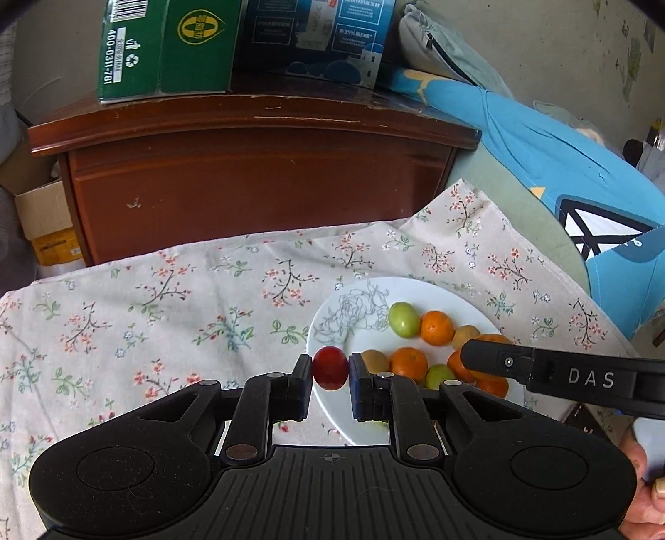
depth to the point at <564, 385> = 91 millimetres
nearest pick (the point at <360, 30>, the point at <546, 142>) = the point at <546, 142>
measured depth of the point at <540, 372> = 102 millimetres
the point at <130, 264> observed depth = 263 millimetres
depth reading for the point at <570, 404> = 246 millimetres
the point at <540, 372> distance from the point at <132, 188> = 318 millimetres
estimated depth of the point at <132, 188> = 228 millimetres
